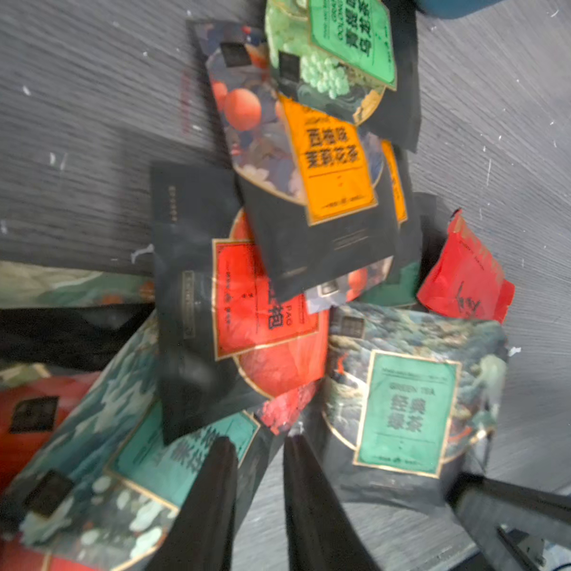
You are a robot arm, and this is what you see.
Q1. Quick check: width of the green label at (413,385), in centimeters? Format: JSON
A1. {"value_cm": 3.4}

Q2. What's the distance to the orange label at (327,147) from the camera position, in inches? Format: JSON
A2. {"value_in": 4.6}

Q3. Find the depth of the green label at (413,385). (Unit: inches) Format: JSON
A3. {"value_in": 5.1}

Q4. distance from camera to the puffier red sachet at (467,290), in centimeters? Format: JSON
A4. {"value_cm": 19.6}

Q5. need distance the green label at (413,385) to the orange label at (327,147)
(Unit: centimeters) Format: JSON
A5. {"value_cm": 9.4}

